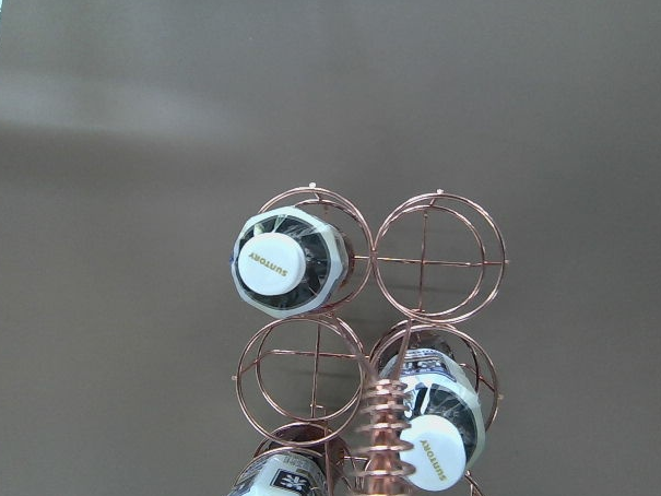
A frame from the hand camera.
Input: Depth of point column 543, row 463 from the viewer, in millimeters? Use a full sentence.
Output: The z-distance from the camera to point column 543, row 463 is 471 millimeters.
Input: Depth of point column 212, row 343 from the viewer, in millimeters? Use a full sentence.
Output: The z-distance from the camera to point column 212, row 343 is 495 millimeters.
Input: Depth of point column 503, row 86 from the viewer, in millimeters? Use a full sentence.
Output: The z-distance from the camera to point column 503, row 86 is 482 millimeters.
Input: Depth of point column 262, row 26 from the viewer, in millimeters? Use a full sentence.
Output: The z-distance from the camera to point column 262, row 26 is 499 millimeters.
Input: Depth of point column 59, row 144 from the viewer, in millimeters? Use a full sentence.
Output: The z-distance from the camera to point column 59, row 144 is 509 millimeters.
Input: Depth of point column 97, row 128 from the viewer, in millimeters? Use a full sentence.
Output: The z-distance from the camera to point column 97, row 128 is 507 millimeters.
